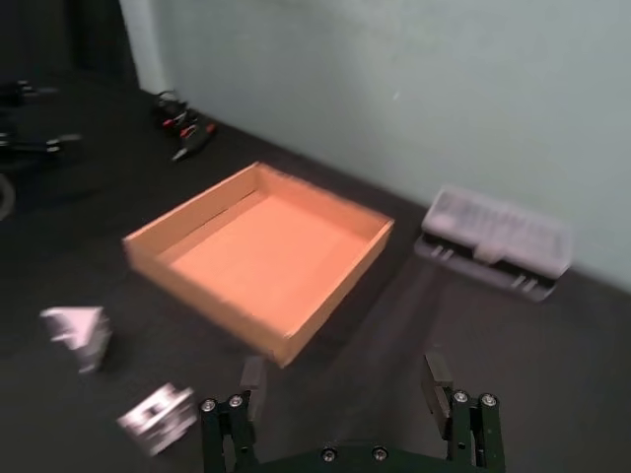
Weighing the spot at (540,180) against the spot at (341,96) for camera distance, the nearer is the spot at (540,180).
In the depth comparison of the spot at (17,115) and the spot at (342,298), the closer one is the spot at (342,298).
Relative to the camera, the spot at (605,378) sits at a depth of 36.3cm.
The spot at (243,80) appears at a camera distance of 97.8cm.
Along the camera's viewing axis, the spot at (514,258) is 42.1cm out.
